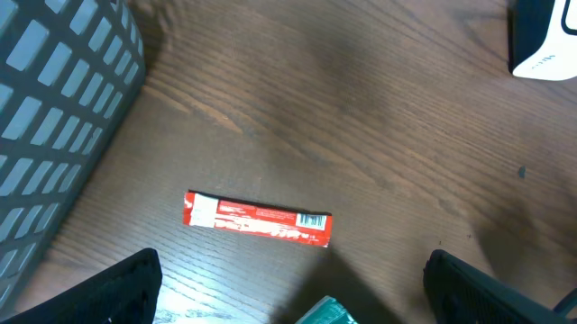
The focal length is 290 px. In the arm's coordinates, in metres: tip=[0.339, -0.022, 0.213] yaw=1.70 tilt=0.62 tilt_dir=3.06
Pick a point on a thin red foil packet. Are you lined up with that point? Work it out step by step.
Thin red foil packet: pixel (303, 226)
Spot straight below the gripper: (258, 225)
Offset right in the image ≈ 0.048 m
Offset up in the image ≈ -0.001 m
Image right, in the arm's axes = (cos(yaw), sin(yaw)) = (cos(1.70), sin(1.70)) = (-0.129, 0.992)
Image up, in the arm's axes = (-sin(yaw), cos(yaw)) = (-0.992, -0.129)
Move = offset right · image right + offset up · image up = 0.048 · (-0.129, 0.992) + (-0.001) · (-0.992, -0.129) = (-0.005, 0.048) m
Target = tip + move = (0.339, -0.022) + (-0.005, 0.048) = (0.334, 0.026) m
Distance to move = √((-0.005)² + 0.048²) = 0.048 m
Lined up (within 0.02 m)? 0.048 ≥ 0.02, so no
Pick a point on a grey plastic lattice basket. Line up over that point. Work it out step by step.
Grey plastic lattice basket: pixel (73, 61)
Spot straight below the gripper: (258, 225)
Offset right in the image ≈ -0.131 m
Offset up in the image ≈ 0.114 m
Image right, in the arm's axes = (cos(yaw), sin(yaw)) = (cos(1.70), sin(1.70)) = (-0.129, 0.992)
Image up, in the arm's axes = (-sin(yaw), cos(yaw)) = (-0.992, -0.129)
Move = offset right · image right + offset up · image up = -0.131 · (-0.129, 0.992) + 0.114 · (-0.992, -0.129) = (-0.096, -0.145) m
Target = tip + move = (0.339, -0.022) + (-0.096, -0.145) = (0.243, -0.167) m
Distance to move = √((-0.096)² + (-0.145)²) = 0.174 m
Already lined up (within 0.02 m)? 0.174 ≥ 0.02, so no
